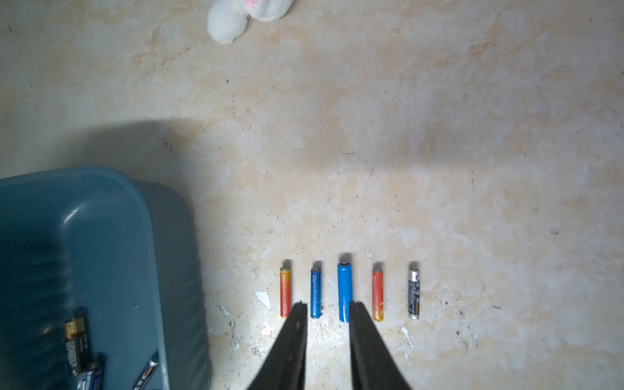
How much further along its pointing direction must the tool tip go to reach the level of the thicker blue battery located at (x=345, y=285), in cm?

8.4

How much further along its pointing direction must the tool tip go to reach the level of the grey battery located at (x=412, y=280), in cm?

8.7

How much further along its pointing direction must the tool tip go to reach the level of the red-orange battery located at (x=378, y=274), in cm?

9.0

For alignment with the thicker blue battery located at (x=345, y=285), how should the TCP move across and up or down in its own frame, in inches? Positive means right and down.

[+1.0, +3.0]

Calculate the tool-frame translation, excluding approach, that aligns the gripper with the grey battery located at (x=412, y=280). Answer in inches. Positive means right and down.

[+3.5, +2.9]

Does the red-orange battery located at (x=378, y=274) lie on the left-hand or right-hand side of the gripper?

right

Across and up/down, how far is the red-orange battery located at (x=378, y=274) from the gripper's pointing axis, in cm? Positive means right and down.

[+5.6, +6.9]

